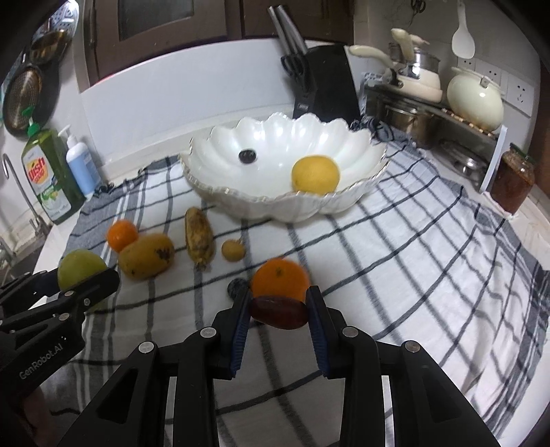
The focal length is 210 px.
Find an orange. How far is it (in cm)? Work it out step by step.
Location: (279, 276)
Edge pixels: (253, 276), (309, 281)
Size in the image = √((309 - 253)² + (281 - 276)²) = 56 px
Real size ≈ 4.5 cm
Depth = focal length · real size / size in the image = 210 · 4.5 / 56 = 16.9 cm
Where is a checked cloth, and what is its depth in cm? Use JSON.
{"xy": [419, 263], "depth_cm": 19.8}
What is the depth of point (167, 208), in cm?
28.7
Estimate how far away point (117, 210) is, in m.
0.298
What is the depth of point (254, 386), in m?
0.130
